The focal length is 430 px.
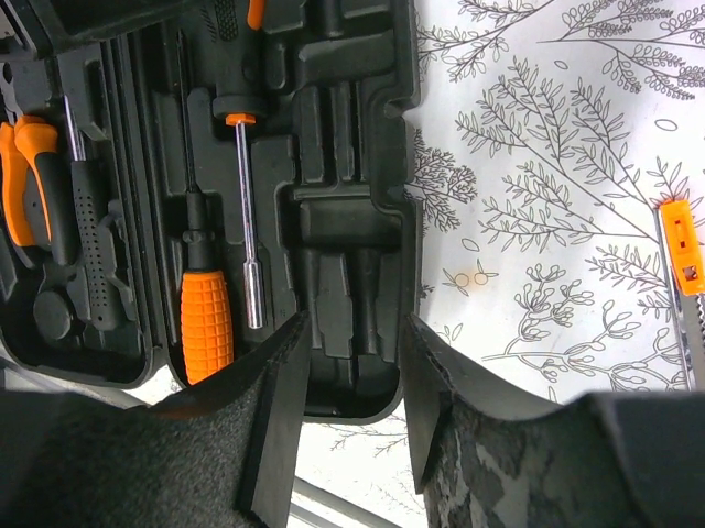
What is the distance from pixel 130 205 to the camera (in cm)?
23.4

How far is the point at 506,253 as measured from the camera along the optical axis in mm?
199

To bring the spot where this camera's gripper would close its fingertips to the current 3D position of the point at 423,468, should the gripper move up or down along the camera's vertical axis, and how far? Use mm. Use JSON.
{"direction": "down", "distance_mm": 26}

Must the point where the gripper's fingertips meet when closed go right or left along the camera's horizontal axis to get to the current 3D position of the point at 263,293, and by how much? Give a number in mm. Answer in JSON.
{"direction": "left", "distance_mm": 47}

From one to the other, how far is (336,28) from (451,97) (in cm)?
5.9

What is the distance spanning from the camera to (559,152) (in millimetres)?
184

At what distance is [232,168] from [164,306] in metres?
0.090

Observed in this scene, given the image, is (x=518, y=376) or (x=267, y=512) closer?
(x=267, y=512)

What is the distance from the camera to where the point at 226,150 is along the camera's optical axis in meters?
0.212

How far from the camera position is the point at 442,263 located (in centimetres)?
21.1

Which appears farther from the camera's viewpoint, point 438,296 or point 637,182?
point 438,296

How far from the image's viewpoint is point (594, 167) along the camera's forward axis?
0.180 meters

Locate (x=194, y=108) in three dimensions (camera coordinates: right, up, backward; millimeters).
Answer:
(-82, 81, -216)

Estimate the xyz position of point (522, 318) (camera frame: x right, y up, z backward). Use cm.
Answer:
(7.8, -2.3, -20.2)

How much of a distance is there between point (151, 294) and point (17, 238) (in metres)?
0.117

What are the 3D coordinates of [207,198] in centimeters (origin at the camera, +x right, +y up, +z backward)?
(-7.8, 3.7, -22.5)

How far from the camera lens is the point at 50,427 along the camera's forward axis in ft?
0.108

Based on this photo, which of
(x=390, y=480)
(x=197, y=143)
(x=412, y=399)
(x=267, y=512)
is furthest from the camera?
(x=390, y=480)

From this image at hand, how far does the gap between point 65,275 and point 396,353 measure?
0.234 metres

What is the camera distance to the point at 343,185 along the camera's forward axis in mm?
198

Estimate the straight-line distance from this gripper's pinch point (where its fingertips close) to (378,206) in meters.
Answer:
0.058

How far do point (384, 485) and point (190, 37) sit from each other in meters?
0.264

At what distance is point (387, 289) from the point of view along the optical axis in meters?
0.195

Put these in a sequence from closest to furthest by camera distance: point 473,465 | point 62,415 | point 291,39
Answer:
point 62,415, point 473,465, point 291,39

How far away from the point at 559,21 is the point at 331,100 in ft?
0.328

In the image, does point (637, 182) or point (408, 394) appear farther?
point (637, 182)

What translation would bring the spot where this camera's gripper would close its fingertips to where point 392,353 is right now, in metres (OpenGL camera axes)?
(0.018, -0.021, -0.052)
